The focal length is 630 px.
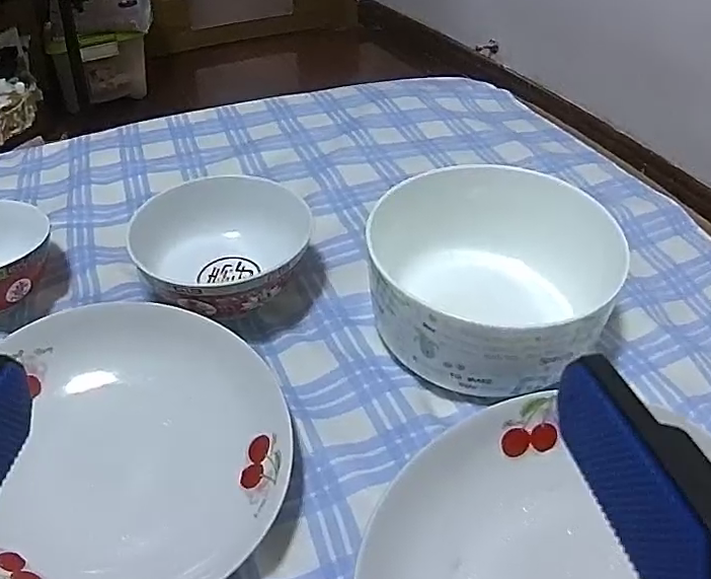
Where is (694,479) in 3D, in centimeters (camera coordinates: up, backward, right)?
(-2.8, -7.5, 4.7)

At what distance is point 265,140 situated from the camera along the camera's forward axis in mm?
549

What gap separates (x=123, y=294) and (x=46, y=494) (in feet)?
0.493

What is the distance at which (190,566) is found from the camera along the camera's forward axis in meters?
0.256

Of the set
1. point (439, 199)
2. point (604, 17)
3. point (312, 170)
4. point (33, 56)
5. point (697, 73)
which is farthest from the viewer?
point (33, 56)

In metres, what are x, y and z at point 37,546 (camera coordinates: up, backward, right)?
(-0.132, -0.259, -0.148)

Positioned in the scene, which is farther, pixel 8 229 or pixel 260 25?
pixel 260 25

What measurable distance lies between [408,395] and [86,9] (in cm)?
151.1

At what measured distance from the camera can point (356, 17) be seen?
2.233m

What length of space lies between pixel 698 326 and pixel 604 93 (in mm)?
1137

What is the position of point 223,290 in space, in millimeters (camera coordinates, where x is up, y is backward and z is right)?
(-1, -336, -71)

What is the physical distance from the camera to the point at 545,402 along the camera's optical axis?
0.954 feet

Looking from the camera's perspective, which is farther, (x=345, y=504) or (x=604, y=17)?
(x=604, y=17)

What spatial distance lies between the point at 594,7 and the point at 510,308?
1193 millimetres

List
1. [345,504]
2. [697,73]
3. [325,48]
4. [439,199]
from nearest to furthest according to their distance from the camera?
[345,504]
[439,199]
[697,73]
[325,48]

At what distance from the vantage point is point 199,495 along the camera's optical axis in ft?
0.942

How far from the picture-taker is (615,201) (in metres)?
0.484

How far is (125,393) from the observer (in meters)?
0.329

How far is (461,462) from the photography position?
0.923 feet

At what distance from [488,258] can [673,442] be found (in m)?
0.341

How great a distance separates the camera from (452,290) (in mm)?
396

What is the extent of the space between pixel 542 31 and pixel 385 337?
4.532 feet
